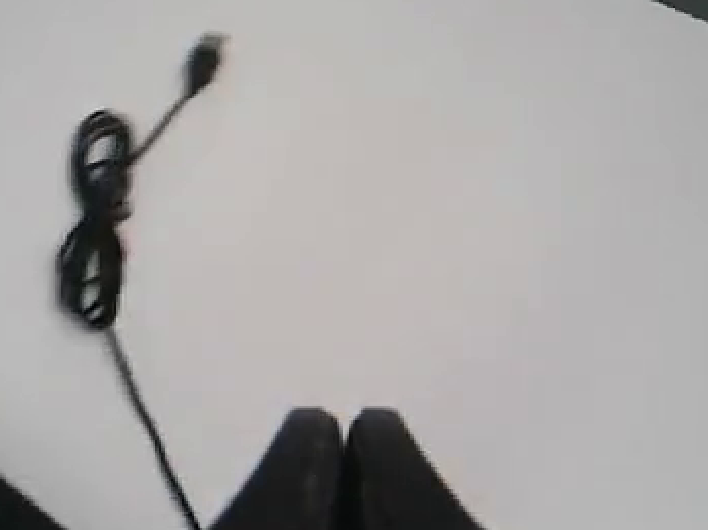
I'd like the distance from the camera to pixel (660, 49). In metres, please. About 0.505 metres
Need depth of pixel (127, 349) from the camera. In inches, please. About 16.1 inches
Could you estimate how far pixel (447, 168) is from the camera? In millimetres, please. About 462 millimetres
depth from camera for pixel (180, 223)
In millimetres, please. About 439 millimetres
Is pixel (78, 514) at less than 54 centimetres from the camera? Yes
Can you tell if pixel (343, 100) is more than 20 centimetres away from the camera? Yes
